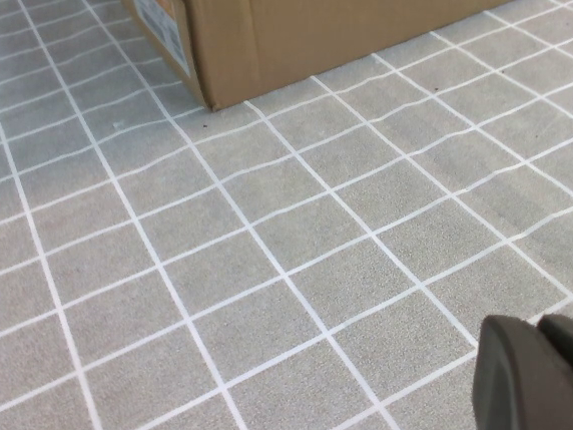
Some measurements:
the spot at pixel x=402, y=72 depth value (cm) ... 40.1
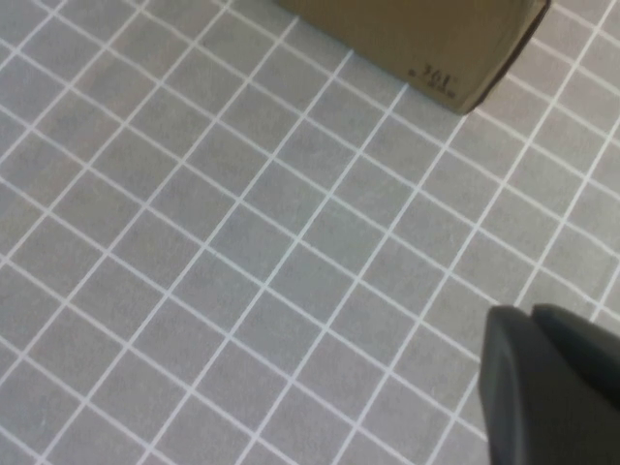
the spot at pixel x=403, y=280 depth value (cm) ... 38.9
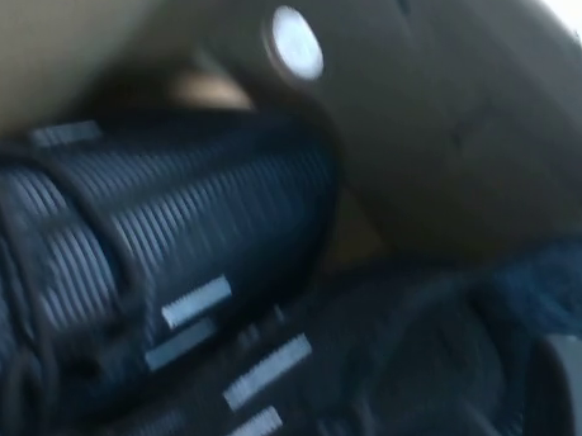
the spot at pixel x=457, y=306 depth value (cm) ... 20.0
